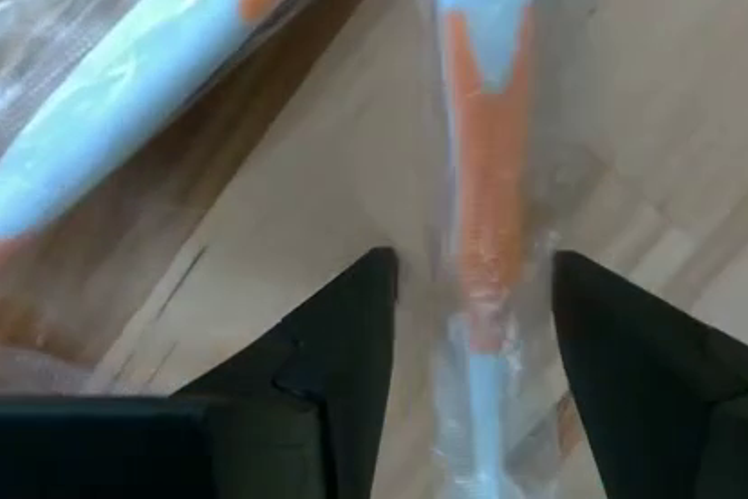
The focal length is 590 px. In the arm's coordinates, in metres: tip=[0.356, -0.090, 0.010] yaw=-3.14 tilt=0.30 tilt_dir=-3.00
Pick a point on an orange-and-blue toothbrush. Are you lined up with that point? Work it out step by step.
Orange-and-blue toothbrush: at (486, 120)
Where the gripper would land: (469, 280)
Error right in the image ~ -0.001 m
Error up in the image ~ 0.033 m
Image right, in the arm's axes = (cos(yaw), sin(yaw)) = (cos(-3.14), sin(-3.14)) = (-1.000, -0.002)
Image up, in the arm's axes = (-sin(yaw), cos(yaw)) = (0.002, -1.000)
Move = error right * image right + error up * image up = -0.001 * (-1.000, -0.002) + 0.033 * (0.002, -1.000) = (0.001, -0.033) m
New position = tip + move = (0.356, -0.090) + (0.001, -0.033) = (0.357, -0.123) m
Length of the move = sqrt(0.001**2 + (-0.033)**2) = 0.033 m
Lined up (within 0.02 m)? 0.033 >= 0.02, so no
